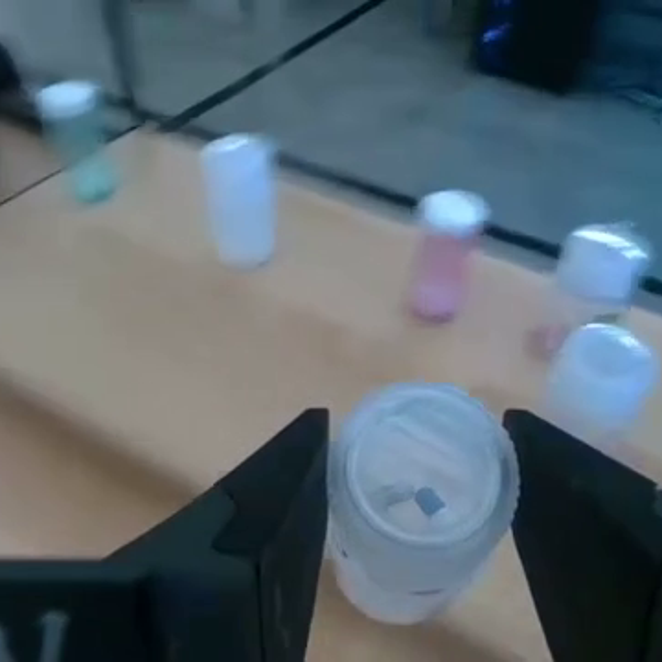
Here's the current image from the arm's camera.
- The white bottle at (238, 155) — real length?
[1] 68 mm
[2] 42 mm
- [1] 68 mm
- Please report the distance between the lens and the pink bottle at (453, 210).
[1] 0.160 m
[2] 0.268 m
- [2] 0.268 m
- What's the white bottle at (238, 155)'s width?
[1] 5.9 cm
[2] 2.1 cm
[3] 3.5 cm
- [3] 3.5 cm
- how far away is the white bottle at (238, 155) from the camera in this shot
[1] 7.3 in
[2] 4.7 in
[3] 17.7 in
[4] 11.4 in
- [4] 11.4 in
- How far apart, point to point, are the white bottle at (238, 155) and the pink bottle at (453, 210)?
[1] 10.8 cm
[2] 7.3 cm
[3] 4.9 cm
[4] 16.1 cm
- [1] 10.8 cm
